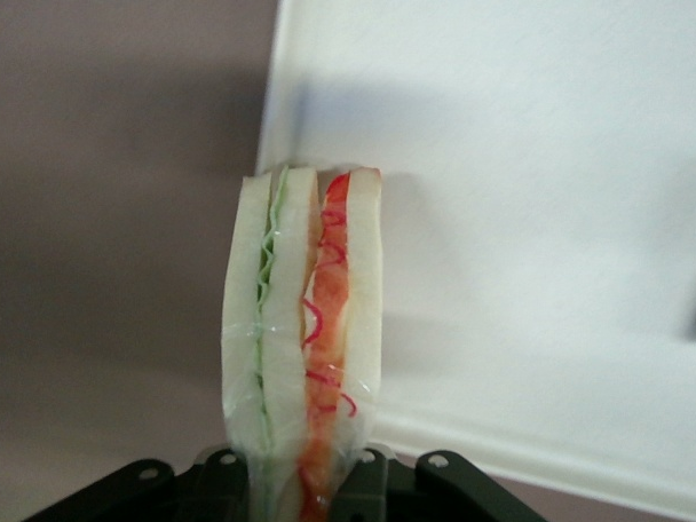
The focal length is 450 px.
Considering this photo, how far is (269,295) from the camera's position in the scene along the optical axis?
0.420ft

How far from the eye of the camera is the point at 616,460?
22.8 cm

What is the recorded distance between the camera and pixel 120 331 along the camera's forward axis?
0.758 feet

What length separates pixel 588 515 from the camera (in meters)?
0.24

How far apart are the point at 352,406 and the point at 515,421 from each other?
14.5cm

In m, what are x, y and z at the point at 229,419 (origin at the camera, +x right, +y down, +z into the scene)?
(-0.031, 0.041, 0.116)

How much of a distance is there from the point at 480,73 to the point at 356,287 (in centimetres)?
9.8

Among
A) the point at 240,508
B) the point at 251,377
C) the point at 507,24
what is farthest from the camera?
the point at 507,24

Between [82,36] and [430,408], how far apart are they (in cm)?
22.7

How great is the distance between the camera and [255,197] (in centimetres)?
14.7

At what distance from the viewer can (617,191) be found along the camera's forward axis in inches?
6.97

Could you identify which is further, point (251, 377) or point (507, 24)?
point (507, 24)

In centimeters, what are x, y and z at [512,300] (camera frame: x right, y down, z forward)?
(7.5, 1.8, 20.0)

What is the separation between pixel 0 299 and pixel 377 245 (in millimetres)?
212

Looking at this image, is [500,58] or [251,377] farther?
[500,58]

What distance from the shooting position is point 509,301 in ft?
0.66

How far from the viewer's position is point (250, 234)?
0.456 feet

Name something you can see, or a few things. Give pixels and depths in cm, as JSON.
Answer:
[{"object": "cream tray", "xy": [503, 211], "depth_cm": 18.5}, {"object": "sandwich", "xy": [302, 348], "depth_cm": 12.1}]
